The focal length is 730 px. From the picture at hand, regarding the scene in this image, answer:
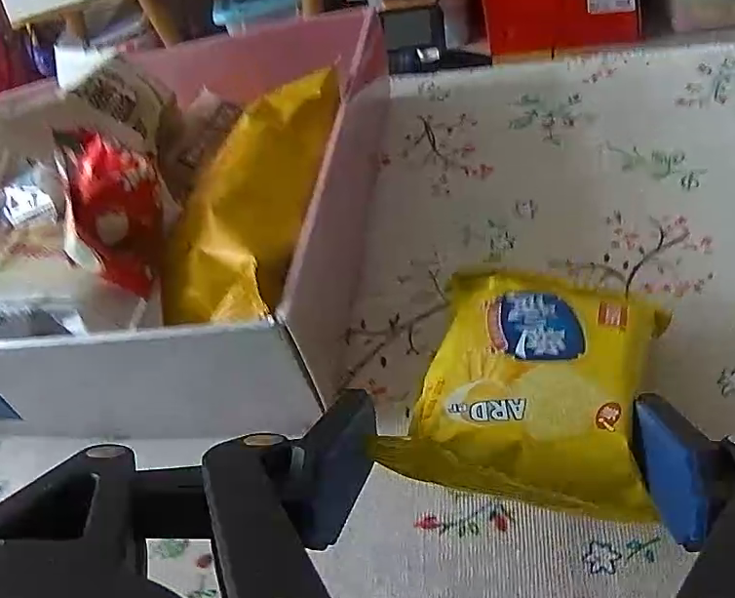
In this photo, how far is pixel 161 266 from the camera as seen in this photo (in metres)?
0.211

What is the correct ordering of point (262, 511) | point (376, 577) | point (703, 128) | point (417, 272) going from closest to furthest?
1. point (262, 511)
2. point (376, 577)
3. point (417, 272)
4. point (703, 128)

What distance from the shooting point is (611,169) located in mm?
265

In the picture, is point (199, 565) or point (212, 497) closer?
point (212, 497)

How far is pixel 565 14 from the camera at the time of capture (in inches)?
37.17

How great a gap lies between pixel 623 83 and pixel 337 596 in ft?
0.826

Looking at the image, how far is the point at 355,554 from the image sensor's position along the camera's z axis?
17.9cm

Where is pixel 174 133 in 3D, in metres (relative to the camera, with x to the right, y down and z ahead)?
(-0.079, -0.064, 0.281)

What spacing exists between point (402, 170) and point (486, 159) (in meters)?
0.035

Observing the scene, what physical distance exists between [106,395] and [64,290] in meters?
0.033

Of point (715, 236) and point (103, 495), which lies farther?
point (715, 236)

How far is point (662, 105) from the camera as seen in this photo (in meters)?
0.288

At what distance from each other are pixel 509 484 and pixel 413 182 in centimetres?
17.8

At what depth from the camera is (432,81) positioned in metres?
0.344

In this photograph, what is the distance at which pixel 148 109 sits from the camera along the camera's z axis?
0.885ft

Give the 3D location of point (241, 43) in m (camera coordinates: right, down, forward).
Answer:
(-0.064, -0.120, 0.331)

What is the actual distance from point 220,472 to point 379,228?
7.38 inches

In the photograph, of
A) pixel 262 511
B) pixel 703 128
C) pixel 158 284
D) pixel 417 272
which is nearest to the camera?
pixel 262 511

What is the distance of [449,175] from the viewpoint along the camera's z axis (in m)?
0.286

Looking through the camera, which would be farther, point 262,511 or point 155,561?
point 155,561

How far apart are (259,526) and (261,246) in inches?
4.74

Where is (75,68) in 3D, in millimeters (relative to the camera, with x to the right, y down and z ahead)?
(-122, -89, 269)

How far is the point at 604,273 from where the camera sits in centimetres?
22.8
